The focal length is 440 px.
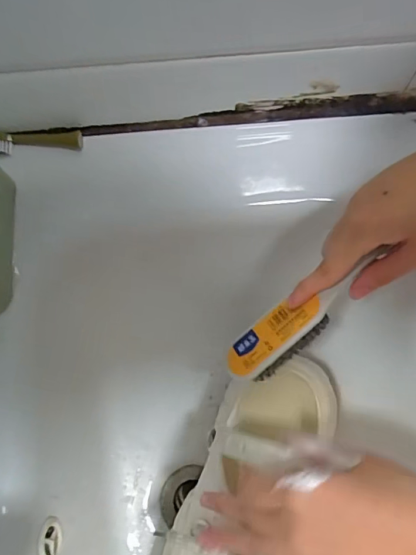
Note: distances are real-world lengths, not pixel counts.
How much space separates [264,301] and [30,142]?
9.81 inches

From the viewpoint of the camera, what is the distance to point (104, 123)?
366mm

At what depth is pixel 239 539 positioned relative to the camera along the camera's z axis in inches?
10.58

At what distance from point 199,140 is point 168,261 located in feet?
0.357

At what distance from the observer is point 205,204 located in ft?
1.232

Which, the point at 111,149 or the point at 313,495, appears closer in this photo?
the point at 313,495

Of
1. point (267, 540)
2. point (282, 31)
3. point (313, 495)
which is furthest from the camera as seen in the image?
point (282, 31)

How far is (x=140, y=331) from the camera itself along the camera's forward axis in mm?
394

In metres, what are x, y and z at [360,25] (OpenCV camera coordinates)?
(0.131, -0.217, 0.377)

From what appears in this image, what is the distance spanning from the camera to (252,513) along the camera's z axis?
25.8 centimetres

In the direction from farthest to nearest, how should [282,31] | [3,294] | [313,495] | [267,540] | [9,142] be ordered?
1. [282,31]
2. [9,142]
3. [3,294]
4. [267,540]
5. [313,495]

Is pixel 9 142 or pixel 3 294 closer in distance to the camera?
pixel 3 294

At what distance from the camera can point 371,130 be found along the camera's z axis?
15.35 inches

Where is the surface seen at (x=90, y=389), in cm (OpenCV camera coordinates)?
(-10.1, 9.6, 37.4)

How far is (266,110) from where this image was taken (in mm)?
380

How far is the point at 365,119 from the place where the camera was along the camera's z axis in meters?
0.389

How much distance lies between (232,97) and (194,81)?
0.121ft

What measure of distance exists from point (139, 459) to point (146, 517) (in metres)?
0.049

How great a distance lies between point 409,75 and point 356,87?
44 mm

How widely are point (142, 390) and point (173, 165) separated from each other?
206 mm

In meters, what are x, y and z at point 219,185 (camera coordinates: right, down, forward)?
(0.010, -0.080, 0.380)

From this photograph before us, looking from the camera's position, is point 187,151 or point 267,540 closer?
point 267,540

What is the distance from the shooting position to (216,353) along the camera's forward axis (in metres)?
0.423
